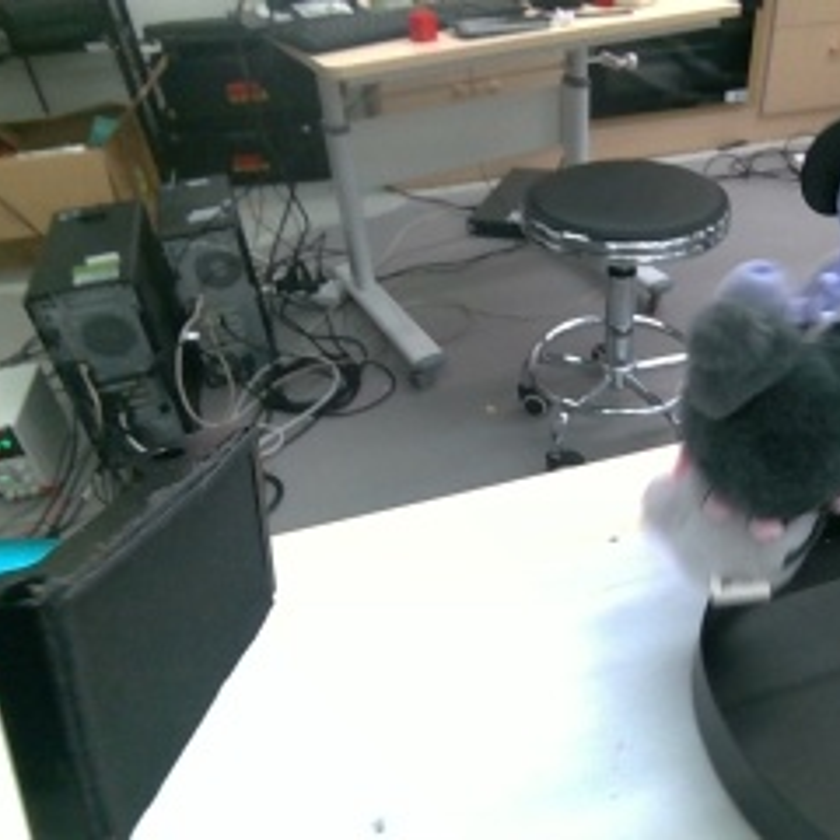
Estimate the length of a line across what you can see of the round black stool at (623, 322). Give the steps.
Actual size ≈ 46.6 cm
Edge pixels: (622, 416), (627, 164)
Apparent size = √((627 − 622)² + (416 − 164)²) = 252 px
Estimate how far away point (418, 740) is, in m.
0.266
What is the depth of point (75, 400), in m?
1.267
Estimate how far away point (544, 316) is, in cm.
176.7
